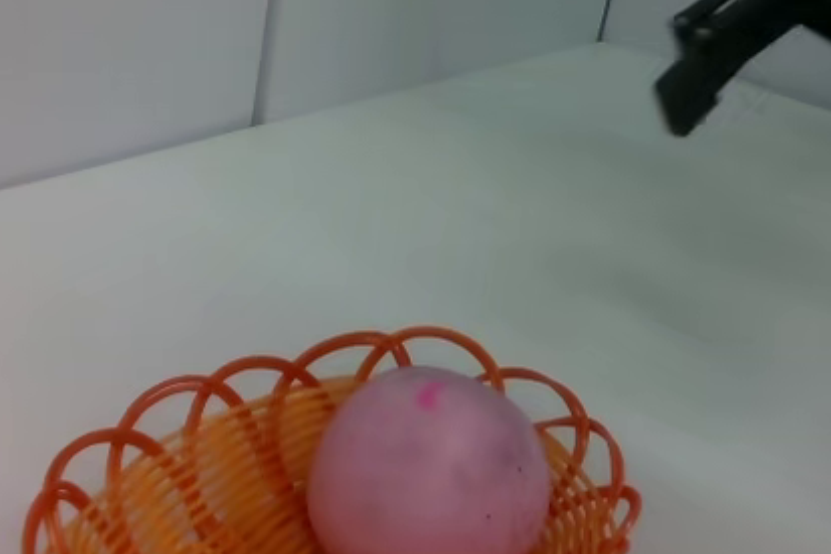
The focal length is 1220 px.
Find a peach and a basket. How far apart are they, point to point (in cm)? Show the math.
Peach: pixel (427, 486), depth: about 30.4 cm
Basket: pixel (107, 498), depth: about 30.1 cm
Difference in the image plane: about 7.8 cm
Depth difference = 30.4 - 30.1 = 0.3 cm
Total distance = sqrt(difference in the image plane^2 + depth difference^2) = sqrt(7.8^2 + 0.3^2) = 7.8 cm
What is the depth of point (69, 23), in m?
0.526
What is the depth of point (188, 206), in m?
0.543
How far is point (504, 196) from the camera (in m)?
0.616
